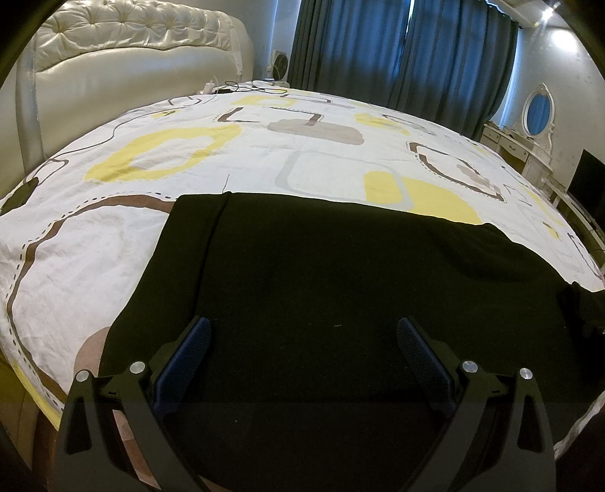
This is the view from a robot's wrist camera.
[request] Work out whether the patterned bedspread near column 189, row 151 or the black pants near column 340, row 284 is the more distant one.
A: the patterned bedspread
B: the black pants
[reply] A
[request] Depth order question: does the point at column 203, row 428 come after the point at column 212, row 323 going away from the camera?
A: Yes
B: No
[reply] B
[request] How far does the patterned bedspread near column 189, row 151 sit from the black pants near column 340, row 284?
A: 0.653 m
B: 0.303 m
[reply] B
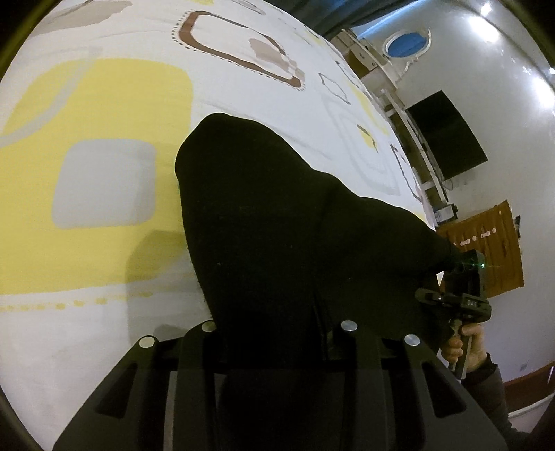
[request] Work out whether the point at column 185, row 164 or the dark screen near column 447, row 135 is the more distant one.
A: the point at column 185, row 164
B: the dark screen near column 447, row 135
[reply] B
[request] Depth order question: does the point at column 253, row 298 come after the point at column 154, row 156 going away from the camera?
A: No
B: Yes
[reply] A
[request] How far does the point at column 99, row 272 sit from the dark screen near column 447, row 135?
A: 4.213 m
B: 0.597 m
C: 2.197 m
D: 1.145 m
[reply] C
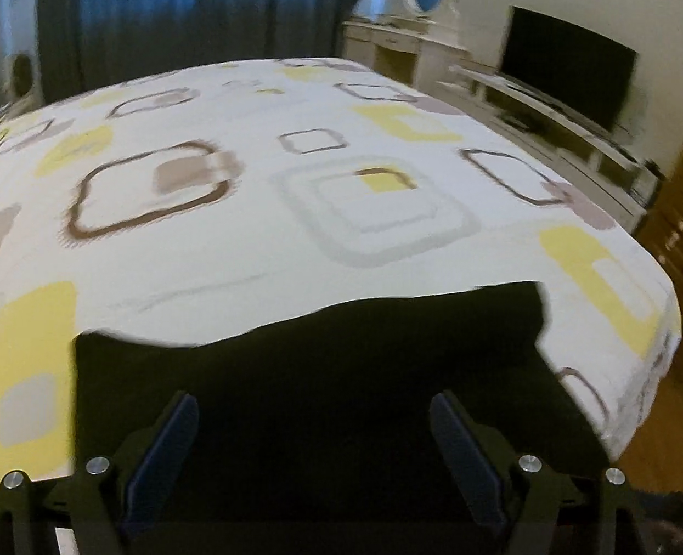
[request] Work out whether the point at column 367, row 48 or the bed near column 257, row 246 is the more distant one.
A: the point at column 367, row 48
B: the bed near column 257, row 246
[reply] A
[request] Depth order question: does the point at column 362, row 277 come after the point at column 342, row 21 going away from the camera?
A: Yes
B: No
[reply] B
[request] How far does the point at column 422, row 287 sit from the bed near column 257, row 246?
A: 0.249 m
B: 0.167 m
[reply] B
